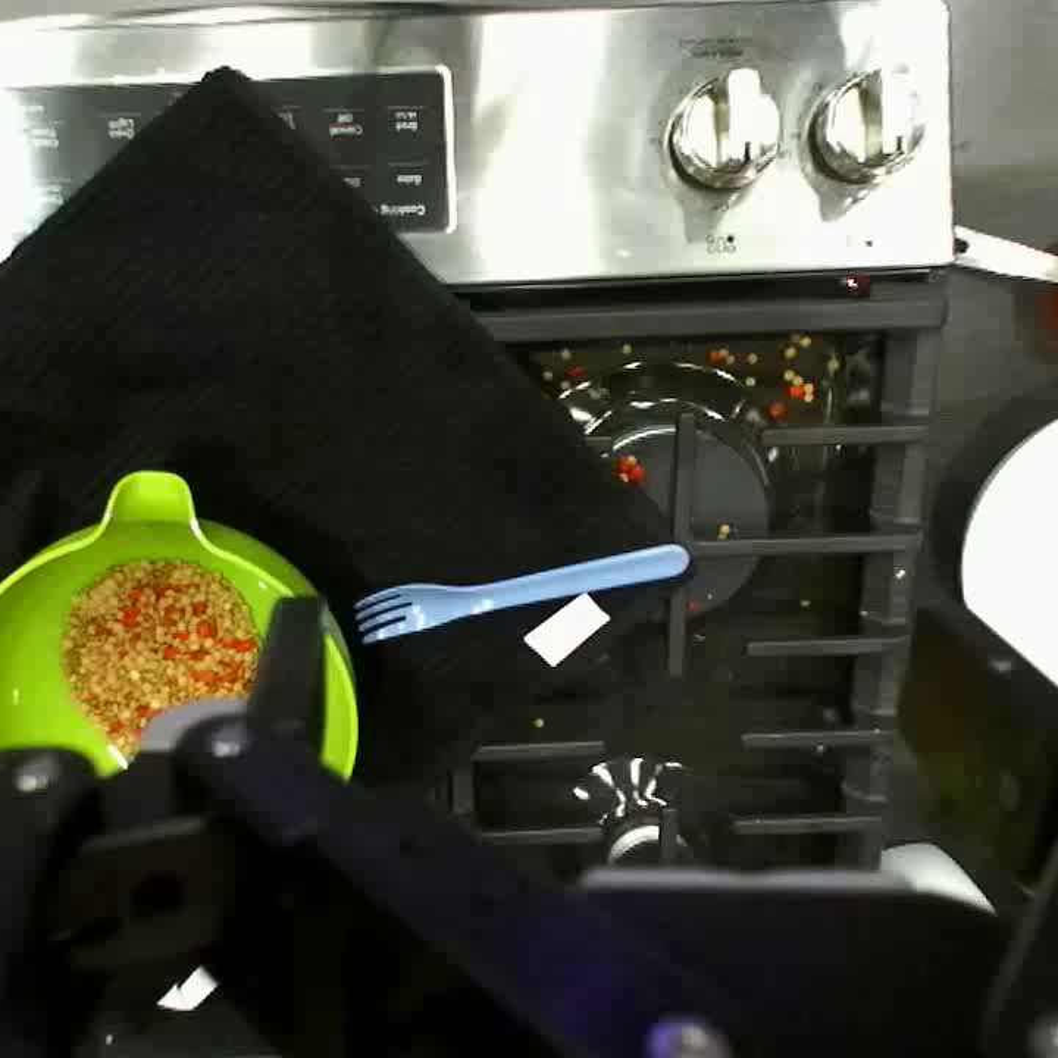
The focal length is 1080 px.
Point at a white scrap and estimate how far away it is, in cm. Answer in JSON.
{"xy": [566, 629], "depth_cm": 56.2}
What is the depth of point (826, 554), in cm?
61.5
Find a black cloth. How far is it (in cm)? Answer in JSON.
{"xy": [234, 369], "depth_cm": 51.9}
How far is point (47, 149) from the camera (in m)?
0.541
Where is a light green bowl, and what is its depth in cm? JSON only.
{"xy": [21, 669], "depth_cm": 52.1}
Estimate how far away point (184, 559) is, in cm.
53.9
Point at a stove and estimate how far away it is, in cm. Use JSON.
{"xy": [563, 177], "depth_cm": 54.1}
